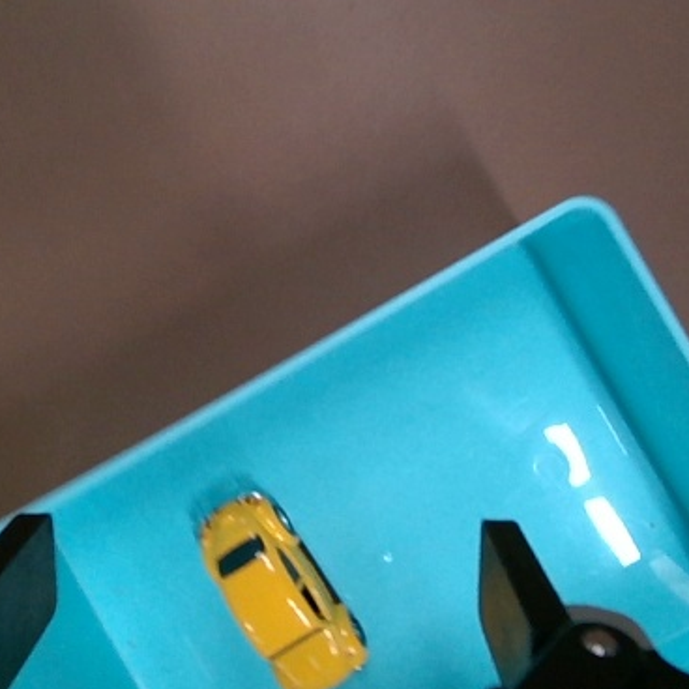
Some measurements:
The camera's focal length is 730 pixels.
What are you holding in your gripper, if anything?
Nothing
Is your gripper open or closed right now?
My gripper is open.
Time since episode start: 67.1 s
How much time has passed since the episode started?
67.1 seconds have passed since the episode started.
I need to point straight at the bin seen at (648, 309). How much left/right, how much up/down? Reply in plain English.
Translate 14.1 cm right and 3.0 cm up.
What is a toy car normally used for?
It is normally used for play or as a collectible.
